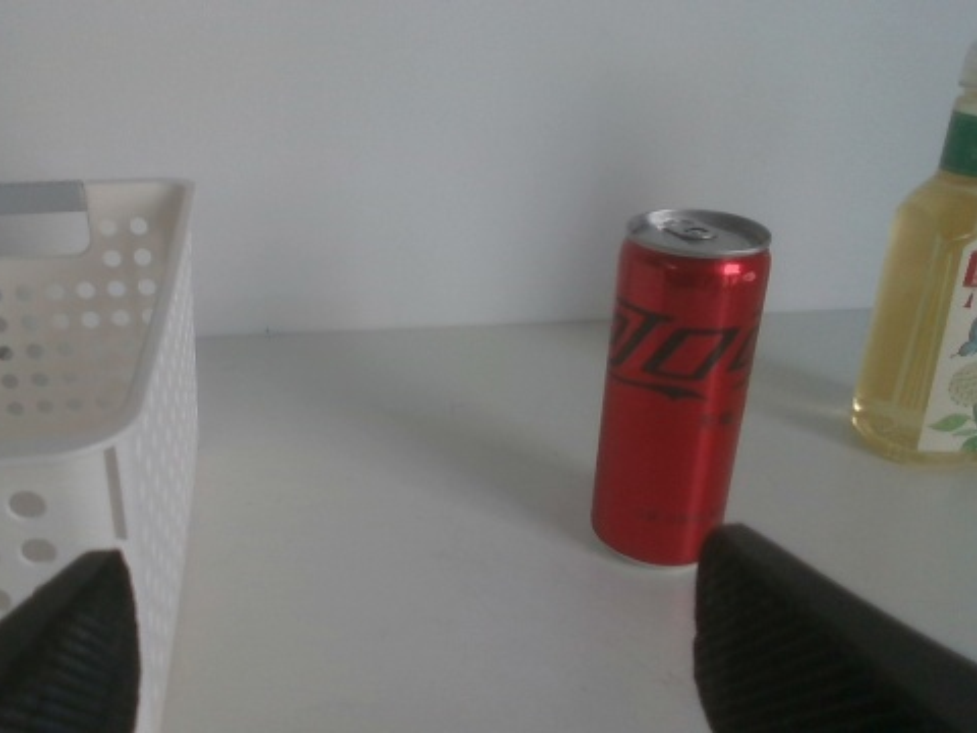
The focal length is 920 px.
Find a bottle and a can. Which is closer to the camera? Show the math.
Bottle: at (961, 277), depth ≈ 43.9 cm
Can: at (695, 253), depth ≈ 33.0 cm
Compare the depths: 33.0 < 43.9
Answer: can
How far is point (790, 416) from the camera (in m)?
0.540
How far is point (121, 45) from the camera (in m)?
0.557
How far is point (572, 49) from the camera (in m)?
0.581
